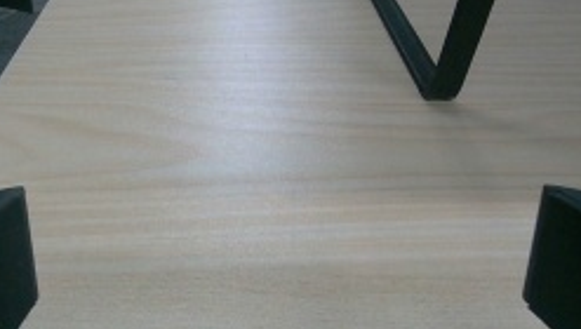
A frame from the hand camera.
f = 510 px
What's the distance from my viewpoint to the point at (452,121)?
1: 9.3 inches
2: 5.2 inches
3: 16.7 inches
1
Let me know the depth of the point at (274,55).
1: 10.5 inches
2: 6.7 inches
3: 16.3 inches
4: 4.3 inches
1
Range to the point at (396,38)?
1: 11.1 inches
2: 5.1 inches
1
How far is the point at (252,285) from me, looking through this camera?
1: 6.1 inches
2: 0.9 inches
3: 1.8 inches
4: 3.3 inches
1
the point at (187,48) or the point at (116,273) nearer to camera
1: the point at (116,273)
2: the point at (187,48)
1
What depth does the camera see the point at (144,240) at?
1: 2.1 inches
2: 6.4 inches
3: 1.2 inches
4: 3.7 inches
2
